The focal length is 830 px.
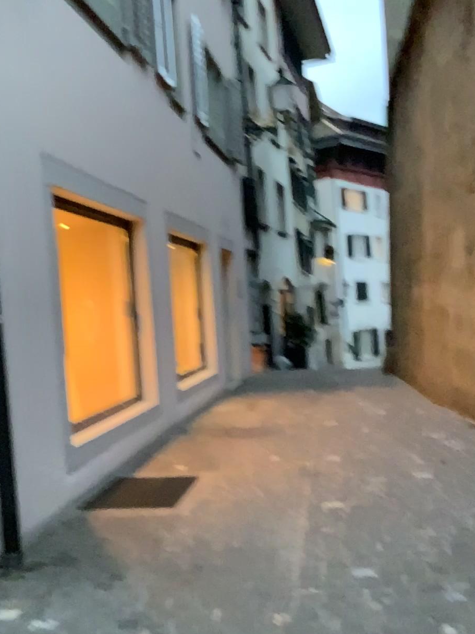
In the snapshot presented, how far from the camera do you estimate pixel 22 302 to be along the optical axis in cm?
424

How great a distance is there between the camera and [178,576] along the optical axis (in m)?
3.93

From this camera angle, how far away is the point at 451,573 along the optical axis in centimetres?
376

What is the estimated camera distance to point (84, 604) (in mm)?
3598

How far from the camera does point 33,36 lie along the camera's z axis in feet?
15.0

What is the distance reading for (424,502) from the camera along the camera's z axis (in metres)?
4.98

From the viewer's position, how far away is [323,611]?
135 inches

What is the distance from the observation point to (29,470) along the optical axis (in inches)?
170

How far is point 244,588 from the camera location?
3.74m
